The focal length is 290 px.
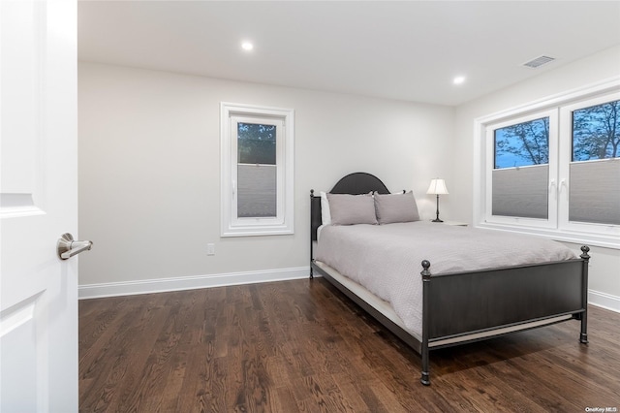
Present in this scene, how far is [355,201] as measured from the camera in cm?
351

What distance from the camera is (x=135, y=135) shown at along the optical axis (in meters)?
3.21

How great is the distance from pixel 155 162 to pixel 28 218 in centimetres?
294

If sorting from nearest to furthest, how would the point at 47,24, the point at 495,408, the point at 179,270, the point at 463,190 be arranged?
the point at 47,24
the point at 495,408
the point at 179,270
the point at 463,190

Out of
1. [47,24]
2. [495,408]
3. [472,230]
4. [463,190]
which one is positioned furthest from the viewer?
[463,190]

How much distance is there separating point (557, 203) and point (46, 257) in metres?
4.34

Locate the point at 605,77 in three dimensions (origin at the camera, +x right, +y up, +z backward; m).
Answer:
(2.88, 1.26, -2.81)

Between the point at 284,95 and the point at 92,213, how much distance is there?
2583 mm

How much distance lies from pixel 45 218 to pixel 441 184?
435 cm

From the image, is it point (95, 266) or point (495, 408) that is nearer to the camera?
point (495, 408)

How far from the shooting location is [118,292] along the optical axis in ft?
10.4

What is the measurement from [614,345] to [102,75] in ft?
16.9

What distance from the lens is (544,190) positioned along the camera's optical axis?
11.3ft

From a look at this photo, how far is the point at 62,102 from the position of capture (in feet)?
2.51

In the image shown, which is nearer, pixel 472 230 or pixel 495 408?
pixel 495 408

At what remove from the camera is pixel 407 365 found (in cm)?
186

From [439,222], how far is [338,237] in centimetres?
175

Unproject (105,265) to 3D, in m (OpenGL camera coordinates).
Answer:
(-2.22, -0.63, -3.13)

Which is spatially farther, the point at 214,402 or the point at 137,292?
the point at 137,292

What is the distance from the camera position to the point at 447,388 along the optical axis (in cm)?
165

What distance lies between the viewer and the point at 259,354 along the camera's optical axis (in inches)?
78.6

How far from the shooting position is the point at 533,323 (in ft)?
6.59

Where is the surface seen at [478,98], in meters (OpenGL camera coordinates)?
(2.43, 1.56, -4.18)
